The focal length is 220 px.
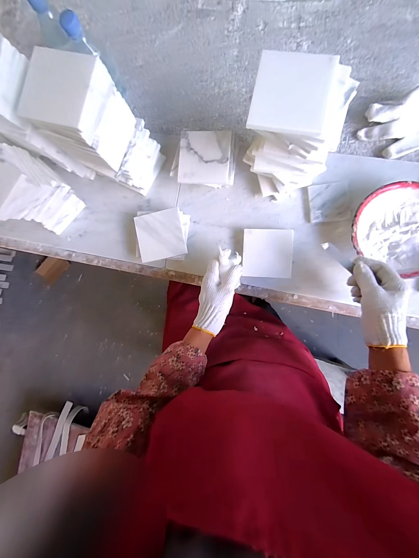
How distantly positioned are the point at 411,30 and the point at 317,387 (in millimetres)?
762

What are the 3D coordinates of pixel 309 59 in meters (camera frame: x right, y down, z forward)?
(0.130, -0.287, 0.291)

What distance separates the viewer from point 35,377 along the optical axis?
5.043ft

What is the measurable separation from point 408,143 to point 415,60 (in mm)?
186

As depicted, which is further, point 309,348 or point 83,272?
point 83,272

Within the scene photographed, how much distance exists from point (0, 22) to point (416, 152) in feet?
3.502

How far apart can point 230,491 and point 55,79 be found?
51.9 centimetres

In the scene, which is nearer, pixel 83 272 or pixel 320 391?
pixel 320 391

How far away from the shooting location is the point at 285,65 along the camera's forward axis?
295 mm

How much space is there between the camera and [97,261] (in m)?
0.558

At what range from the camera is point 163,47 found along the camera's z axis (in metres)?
0.537

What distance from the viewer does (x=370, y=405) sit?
33.4 centimetres

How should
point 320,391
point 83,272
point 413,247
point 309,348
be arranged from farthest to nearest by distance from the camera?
point 83,272 → point 309,348 → point 413,247 → point 320,391

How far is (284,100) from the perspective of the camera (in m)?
0.299

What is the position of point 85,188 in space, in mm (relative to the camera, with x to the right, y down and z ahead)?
(-301, -219, 543)

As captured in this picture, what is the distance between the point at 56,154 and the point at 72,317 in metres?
1.337

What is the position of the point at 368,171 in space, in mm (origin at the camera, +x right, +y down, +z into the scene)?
(330, -223, 462)

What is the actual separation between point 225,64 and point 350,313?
62.9 cm

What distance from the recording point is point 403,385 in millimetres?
313

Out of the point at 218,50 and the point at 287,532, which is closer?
the point at 287,532

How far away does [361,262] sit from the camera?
14.75 inches

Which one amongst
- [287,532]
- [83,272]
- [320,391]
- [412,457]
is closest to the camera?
[287,532]

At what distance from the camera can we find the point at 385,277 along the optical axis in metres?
0.361
